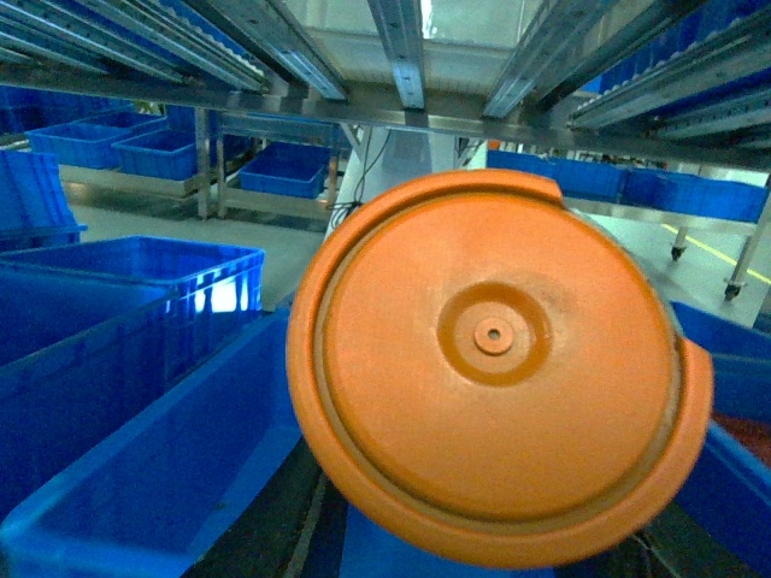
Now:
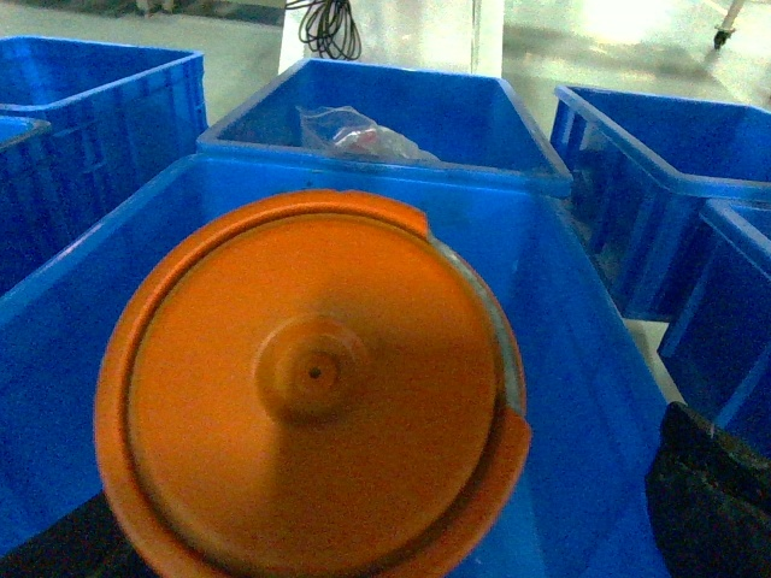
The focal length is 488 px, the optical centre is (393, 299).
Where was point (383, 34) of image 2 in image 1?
hidden
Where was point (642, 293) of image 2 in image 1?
hidden
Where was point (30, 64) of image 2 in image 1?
[137, 254]
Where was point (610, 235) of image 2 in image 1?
hidden
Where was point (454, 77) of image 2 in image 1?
hidden
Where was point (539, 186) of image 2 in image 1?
hidden
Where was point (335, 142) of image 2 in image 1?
hidden
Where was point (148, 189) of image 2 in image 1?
[248, 335]
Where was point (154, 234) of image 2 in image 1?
[248, 364]
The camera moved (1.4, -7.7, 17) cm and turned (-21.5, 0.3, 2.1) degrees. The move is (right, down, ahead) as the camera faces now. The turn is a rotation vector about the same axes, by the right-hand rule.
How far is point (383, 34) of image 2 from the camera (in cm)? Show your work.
Same point in image 1: hidden, so can't triangulate
Estimated depth ≈ 101.1 cm
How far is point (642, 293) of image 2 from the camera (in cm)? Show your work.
Same point in image 1: hidden, so can't triangulate
Estimated depth ≈ 53.1 cm
